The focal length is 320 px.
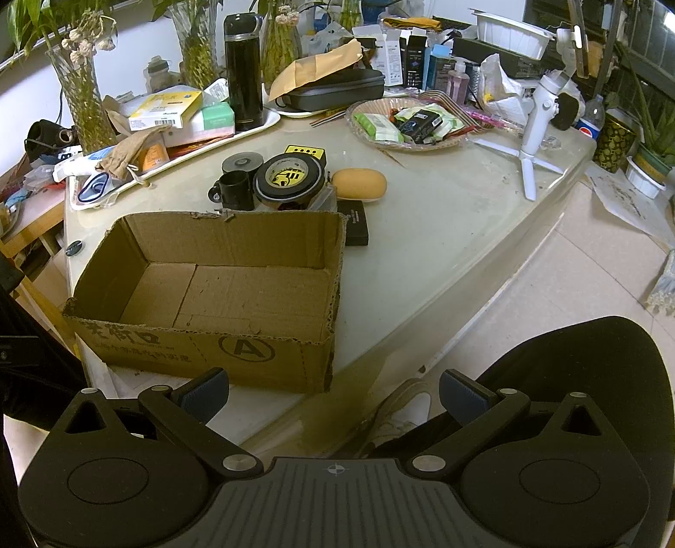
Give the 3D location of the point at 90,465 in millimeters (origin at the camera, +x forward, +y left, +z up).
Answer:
(42, 50, -37)

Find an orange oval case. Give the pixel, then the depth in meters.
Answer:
(360,184), 0.387 meters

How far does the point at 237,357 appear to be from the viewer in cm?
20.8

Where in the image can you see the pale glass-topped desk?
(447, 236)

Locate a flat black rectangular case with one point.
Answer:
(356, 227)

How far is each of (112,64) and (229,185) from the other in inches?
37.18

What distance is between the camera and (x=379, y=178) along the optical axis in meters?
0.392

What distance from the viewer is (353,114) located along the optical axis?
579 millimetres

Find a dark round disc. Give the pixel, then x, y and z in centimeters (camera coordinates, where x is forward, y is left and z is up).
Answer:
[243,162], at (41.6, 13.0, 15.5)

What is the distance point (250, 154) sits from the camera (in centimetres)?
43.0

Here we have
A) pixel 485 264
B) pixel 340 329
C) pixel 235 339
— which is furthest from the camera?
pixel 485 264

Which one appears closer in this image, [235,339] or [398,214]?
[235,339]

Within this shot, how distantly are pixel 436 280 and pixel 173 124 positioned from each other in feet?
1.578

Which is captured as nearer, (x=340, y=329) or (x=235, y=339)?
(x=235, y=339)

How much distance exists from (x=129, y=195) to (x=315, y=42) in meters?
0.645

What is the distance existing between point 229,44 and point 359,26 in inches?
16.78

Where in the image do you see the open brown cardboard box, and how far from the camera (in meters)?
(219, 292), 0.310 meters

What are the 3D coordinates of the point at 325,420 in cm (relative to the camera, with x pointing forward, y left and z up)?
(28.4, 1.1, -13.8)

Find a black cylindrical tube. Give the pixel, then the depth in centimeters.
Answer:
(234, 190), 37.1 centimeters

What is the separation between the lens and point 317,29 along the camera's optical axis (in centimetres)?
108.2

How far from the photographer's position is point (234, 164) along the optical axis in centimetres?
41.4

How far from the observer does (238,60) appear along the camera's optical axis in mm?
470

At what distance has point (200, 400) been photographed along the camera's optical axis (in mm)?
96
